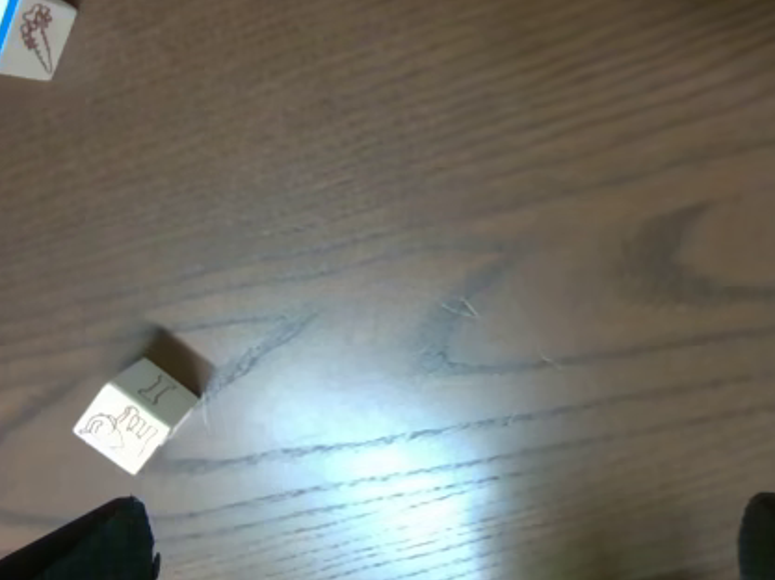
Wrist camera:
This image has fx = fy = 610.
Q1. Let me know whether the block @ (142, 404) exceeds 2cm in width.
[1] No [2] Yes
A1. 2

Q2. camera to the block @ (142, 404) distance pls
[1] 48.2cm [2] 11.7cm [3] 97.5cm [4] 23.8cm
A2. 4

